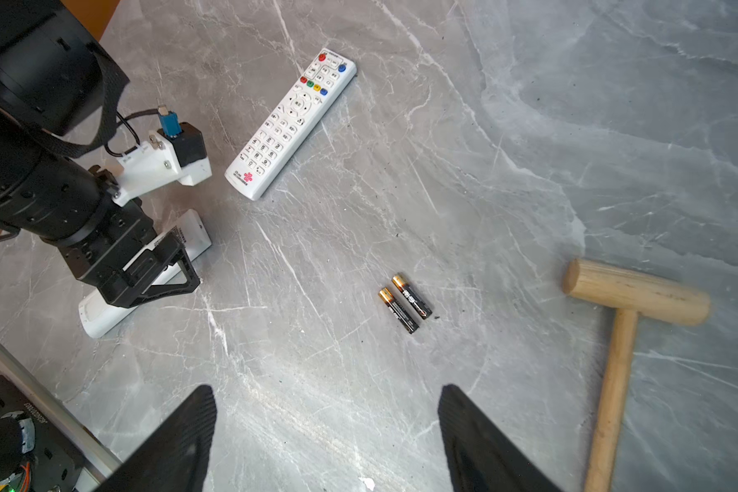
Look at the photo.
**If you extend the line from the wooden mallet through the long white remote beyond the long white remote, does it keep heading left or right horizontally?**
Left

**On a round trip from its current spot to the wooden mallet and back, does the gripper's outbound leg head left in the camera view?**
No

